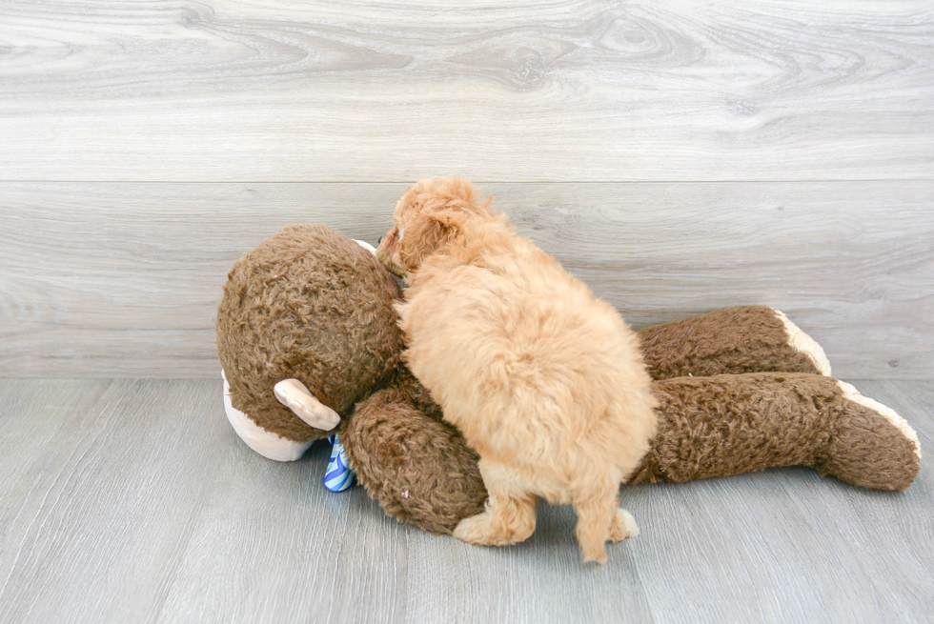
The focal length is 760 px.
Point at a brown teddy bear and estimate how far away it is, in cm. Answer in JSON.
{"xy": [432, 473], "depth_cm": 57.5}
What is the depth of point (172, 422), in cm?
73.1
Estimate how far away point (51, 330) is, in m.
0.781
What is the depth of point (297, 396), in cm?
58.8
